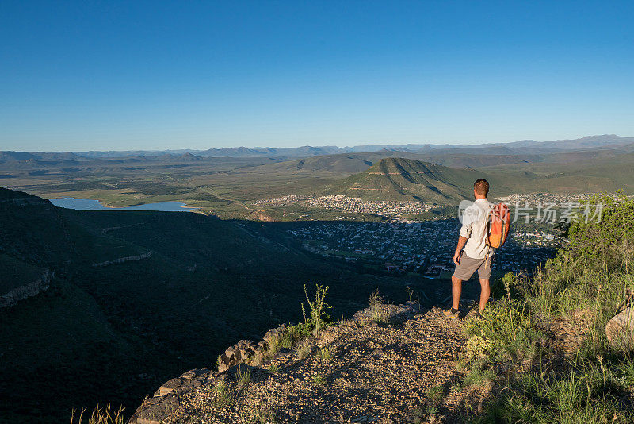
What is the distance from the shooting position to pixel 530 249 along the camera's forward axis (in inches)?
2432

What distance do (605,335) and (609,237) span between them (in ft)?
17.3

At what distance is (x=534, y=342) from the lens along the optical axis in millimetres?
4254

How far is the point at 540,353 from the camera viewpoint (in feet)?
13.7

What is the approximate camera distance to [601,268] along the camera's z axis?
6.90 m

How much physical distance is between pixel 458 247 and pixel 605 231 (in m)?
5.20

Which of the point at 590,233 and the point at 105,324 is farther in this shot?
the point at 105,324

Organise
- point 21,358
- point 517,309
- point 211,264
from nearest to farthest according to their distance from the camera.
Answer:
point 517,309
point 21,358
point 211,264

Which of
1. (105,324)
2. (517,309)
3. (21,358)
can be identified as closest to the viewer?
(517,309)

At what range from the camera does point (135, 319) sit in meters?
24.5

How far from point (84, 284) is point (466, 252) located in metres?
33.8

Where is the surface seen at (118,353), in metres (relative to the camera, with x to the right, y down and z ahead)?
(-12.45, 8.87, 19.25)

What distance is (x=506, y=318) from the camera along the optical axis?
520 centimetres

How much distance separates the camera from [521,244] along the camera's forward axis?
224 feet

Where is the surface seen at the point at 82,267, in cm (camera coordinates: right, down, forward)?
(-2420, 567, 3162)

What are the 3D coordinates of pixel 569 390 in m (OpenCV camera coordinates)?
(2.46, 1.73, 2.99)

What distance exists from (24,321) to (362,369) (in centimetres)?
2550

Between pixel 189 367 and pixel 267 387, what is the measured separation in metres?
16.8

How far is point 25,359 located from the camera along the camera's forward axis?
16625mm

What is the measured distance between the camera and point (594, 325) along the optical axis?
14.3ft

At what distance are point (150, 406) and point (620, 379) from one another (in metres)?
6.59

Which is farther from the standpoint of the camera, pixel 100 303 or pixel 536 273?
pixel 100 303

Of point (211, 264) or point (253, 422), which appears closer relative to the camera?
point (253, 422)
